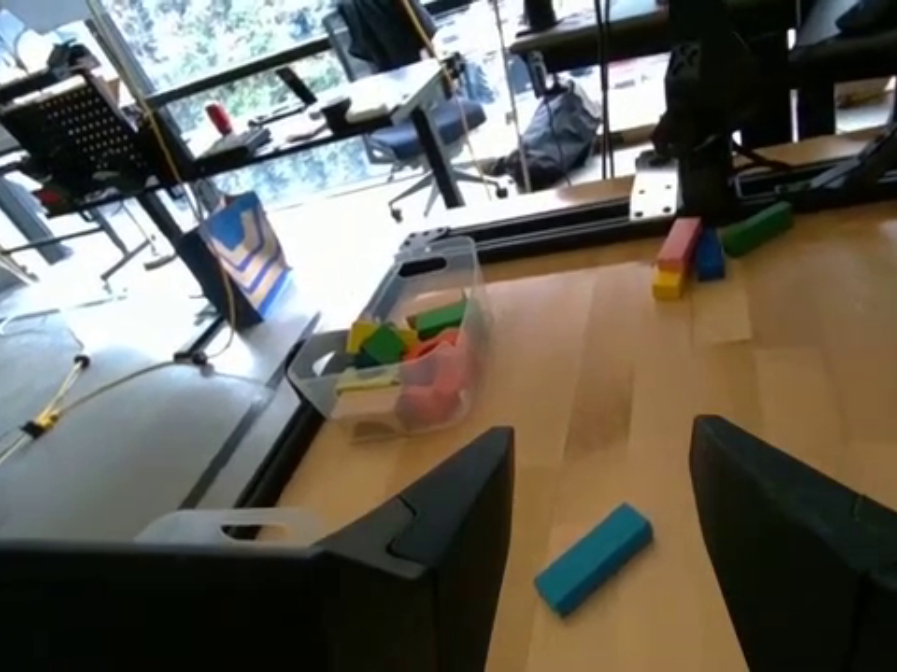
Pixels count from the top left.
Left/right direction to push the blue block located at (604, 549) to the green block located at (770, 223): right.
the blue block located at (604, 549) is the destination; in depth from the camera, the orange block located at (675, 254) goes closer
In image terms, the vertical direction the orange block located at (675, 254) must move to reach the blue block located at (604, 549) is down.
The blue block located at (604, 549) is the target; the vertical direction the green block located at (770, 223) needs to travel in the image is down.
Pushing the blue block located at (604, 549) to the green block located at (770, 223) moves it, in depth from the camera, farther
